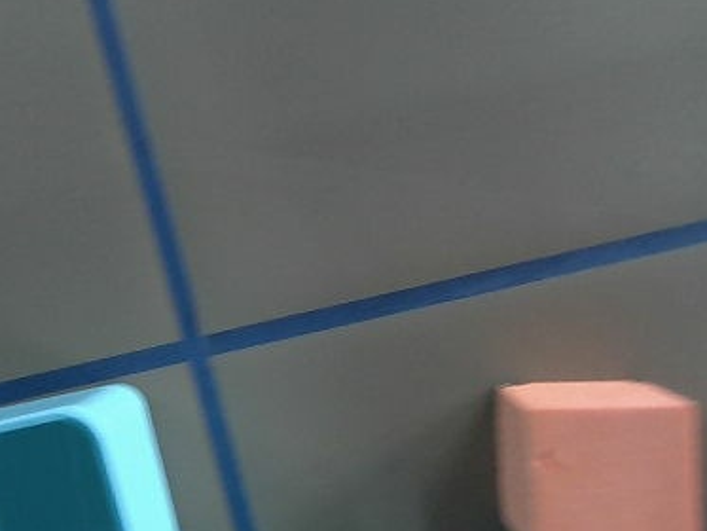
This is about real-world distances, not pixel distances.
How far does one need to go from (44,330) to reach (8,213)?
0.050 m

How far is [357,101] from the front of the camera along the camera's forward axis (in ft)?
1.192

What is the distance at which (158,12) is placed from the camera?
0.358 m

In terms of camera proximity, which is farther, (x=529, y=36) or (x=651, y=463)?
(x=529, y=36)

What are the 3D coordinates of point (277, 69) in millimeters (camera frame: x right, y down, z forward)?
(-31, -79, 361)

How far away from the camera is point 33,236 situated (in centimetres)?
35.5

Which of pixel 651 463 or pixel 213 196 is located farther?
pixel 213 196

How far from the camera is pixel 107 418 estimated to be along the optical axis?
317mm

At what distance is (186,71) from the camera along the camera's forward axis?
35.9 cm

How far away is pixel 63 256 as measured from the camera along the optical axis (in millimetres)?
356

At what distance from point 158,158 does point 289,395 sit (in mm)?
111

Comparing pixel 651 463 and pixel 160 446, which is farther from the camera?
pixel 160 446

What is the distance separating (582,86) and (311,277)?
5.27 inches

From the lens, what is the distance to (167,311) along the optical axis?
35.8cm

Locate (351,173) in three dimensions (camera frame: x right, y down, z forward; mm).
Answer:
(-1, -37, 363)

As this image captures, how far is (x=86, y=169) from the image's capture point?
1.170 ft

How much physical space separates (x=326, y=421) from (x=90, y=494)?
103mm

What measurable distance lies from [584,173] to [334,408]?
5.51 inches

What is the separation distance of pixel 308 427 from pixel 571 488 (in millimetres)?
110

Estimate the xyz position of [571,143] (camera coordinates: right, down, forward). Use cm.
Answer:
(8.8, -4.9, 36.8)

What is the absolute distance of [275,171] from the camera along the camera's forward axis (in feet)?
1.186
